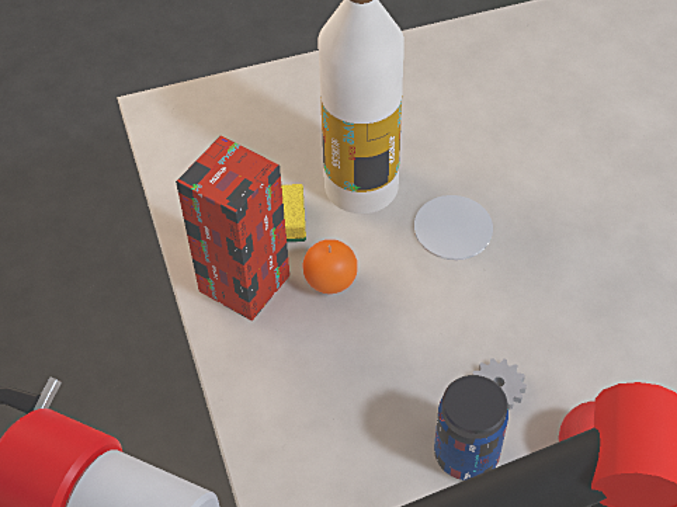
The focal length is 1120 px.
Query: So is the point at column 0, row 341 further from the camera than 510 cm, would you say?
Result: No
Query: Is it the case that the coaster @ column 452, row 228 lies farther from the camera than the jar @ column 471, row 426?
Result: Yes
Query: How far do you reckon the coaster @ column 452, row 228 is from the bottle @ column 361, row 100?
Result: Approx. 21.5 cm
